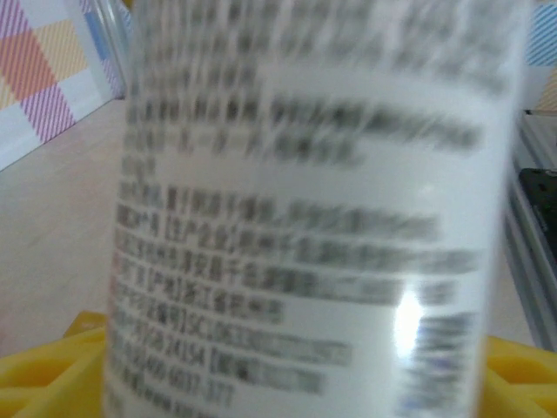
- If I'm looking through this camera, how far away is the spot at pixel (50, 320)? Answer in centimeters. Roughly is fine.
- roughly 32cm
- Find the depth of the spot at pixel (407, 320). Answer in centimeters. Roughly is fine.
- roughly 5cm
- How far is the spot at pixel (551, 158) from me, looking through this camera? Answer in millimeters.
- roughly 483mm
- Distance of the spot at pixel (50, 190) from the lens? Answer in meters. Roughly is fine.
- roughly 0.49m
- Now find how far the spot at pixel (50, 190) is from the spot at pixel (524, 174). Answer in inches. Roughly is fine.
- roughly 26in
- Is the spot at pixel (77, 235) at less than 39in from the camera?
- yes
